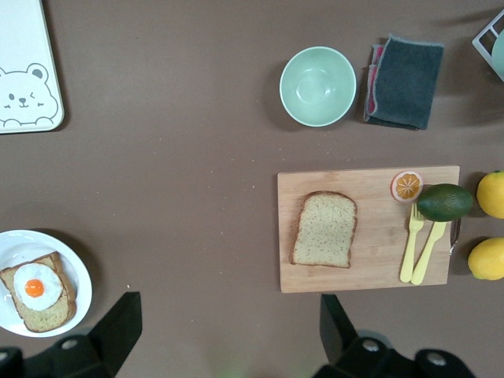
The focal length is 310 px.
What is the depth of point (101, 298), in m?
0.61
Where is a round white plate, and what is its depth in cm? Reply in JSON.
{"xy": [21, 246], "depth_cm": 56.9}
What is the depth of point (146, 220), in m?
0.57
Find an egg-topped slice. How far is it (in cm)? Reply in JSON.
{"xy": [37, 285], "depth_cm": 56.6}
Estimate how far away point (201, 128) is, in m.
0.54
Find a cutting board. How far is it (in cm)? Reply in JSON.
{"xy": [379, 246], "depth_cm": 57.5}
